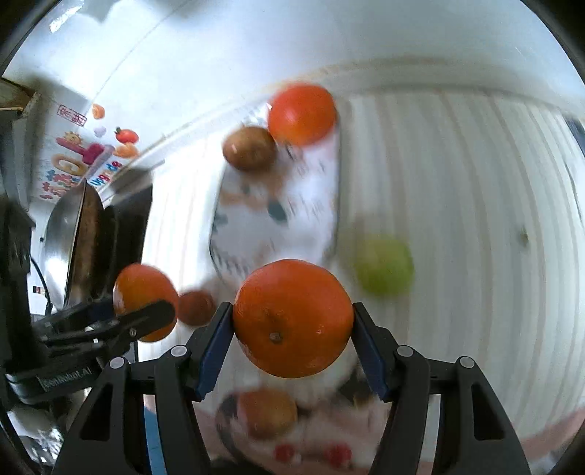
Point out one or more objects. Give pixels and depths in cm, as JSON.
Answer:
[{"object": "striped tabletop", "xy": [457, 219], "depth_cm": 18.9}, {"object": "tangerine", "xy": [293, 318], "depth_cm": 9.6}]

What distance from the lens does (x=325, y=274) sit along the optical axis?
10.9 cm

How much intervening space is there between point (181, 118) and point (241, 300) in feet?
1.29

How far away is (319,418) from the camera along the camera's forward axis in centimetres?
20.5

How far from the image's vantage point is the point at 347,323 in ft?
0.34

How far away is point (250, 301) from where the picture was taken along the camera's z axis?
10.4 cm

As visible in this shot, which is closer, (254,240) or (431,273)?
(431,273)

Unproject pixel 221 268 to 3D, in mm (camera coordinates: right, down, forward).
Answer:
(-85, 24, 267)

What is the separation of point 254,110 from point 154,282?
0.31 meters

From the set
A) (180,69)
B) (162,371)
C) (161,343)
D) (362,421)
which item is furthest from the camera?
(161,343)

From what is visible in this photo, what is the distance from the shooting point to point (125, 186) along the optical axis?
529 mm

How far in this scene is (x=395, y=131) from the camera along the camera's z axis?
234mm

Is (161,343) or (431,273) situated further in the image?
(161,343)

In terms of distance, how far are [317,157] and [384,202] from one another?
0.10 meters

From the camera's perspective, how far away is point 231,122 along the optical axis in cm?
34.4

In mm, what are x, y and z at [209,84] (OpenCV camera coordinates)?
(-126, -254, 265)

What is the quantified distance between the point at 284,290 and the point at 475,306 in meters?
0.20

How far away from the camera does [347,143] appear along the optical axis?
0.26 metres
